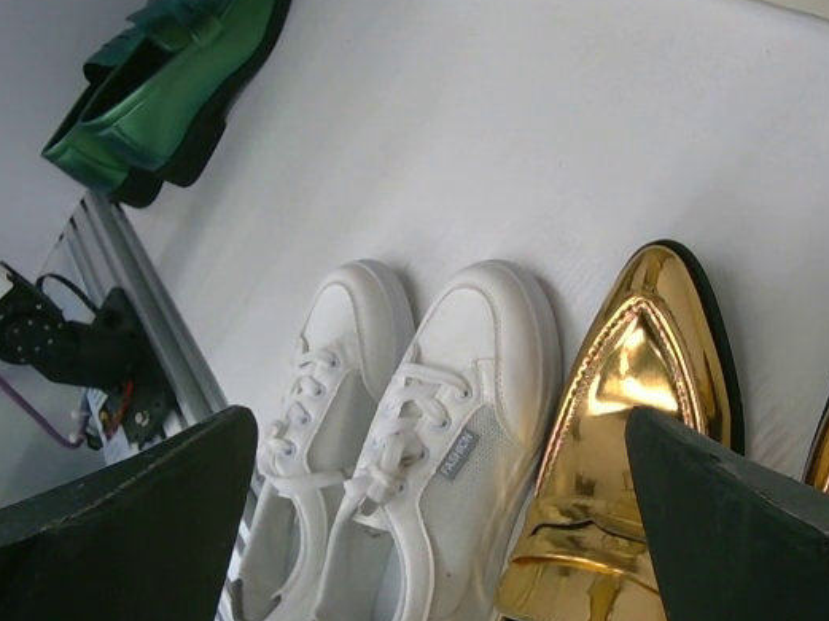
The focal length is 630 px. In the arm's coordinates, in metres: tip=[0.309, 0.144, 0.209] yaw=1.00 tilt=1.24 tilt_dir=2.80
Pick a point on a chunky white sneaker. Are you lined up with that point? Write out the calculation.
Chunky white sneaker: pixel (435, 492)
Spot straight below the gripper: (669, 476)
Gap right in the image ≈ -0.104 m
Gap up in the image ≈ -0.007 m
Image right, in the arm's axes = (cos(yaw), sin(yaw)) = (cos(1.00), sin(1.00)) = (0.540, 0.841)
Image up, in the arm's axes = (-sin(yaw), cos(yaw)) = (-0.841, 0.540)
Move = gap right * image right + gap up * image up = -0.104 * (0.540, 0.841) + (-0.007) * (-0.841, 0.540) = (-0.050, -0.091) m
New position = tip + move = (0.309, 0.144) + (-0.050, -0.091) = (0.259, 0.053) m
Length of the move = sqrt((-0.050)^2 + (-0.091)^2) = 0.104 m
Lined up (within 0.02 m)? 0.104 >= 0.02, so no
